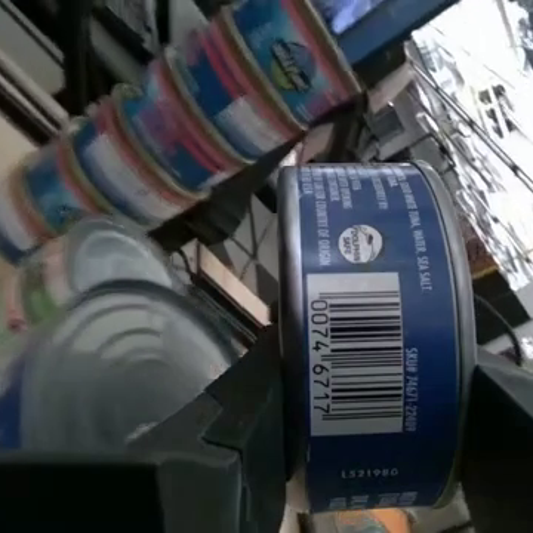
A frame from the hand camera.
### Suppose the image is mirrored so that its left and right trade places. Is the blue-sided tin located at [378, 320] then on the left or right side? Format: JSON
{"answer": "left"}

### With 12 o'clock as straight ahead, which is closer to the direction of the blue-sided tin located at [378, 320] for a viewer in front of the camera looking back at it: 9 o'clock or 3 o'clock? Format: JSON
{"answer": "9 o'clock"}

